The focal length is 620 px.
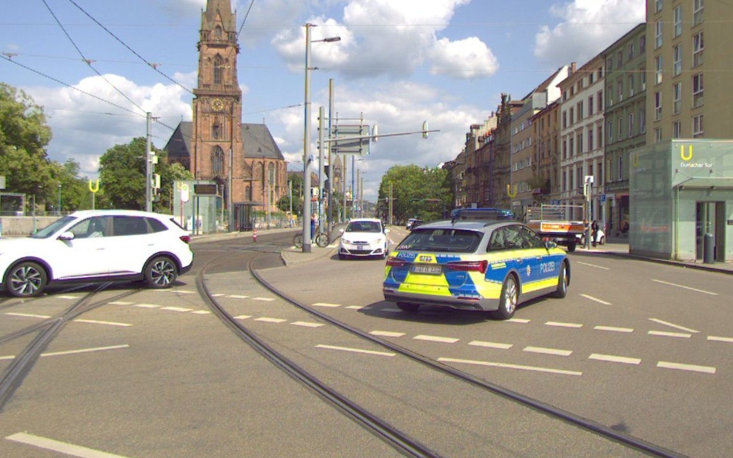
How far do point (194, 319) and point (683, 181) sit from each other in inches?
777

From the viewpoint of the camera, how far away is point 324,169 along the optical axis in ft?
118

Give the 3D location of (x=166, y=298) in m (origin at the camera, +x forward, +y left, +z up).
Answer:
(10.92, 3.58, -1.19)

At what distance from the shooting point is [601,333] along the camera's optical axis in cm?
784

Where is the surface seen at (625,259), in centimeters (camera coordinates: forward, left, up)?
(2018, -830, -94)

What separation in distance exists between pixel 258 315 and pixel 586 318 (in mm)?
4799

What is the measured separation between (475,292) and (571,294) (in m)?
3.68

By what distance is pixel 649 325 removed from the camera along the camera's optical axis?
8.37 metres

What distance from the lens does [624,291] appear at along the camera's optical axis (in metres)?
12.1

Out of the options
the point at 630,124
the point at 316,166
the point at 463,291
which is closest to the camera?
the point at 463,291

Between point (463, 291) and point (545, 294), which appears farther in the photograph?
point (545, 294)

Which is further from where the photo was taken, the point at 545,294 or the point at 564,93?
the point at 564,93

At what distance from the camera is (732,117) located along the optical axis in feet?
125

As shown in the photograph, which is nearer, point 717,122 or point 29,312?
point 29,312

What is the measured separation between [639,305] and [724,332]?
2165 millimetres

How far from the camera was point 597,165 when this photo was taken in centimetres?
6101

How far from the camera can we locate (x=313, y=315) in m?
9.19

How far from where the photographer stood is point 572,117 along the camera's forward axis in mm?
67856

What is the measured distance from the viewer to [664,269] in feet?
56.0

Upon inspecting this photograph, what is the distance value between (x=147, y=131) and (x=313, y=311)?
2903 cm

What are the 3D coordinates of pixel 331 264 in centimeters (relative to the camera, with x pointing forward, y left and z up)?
(1838, 106, -100)

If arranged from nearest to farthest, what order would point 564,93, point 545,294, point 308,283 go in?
point 545,294 → point 308,283 → point 564,93

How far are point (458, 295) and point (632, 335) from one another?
7.21ft
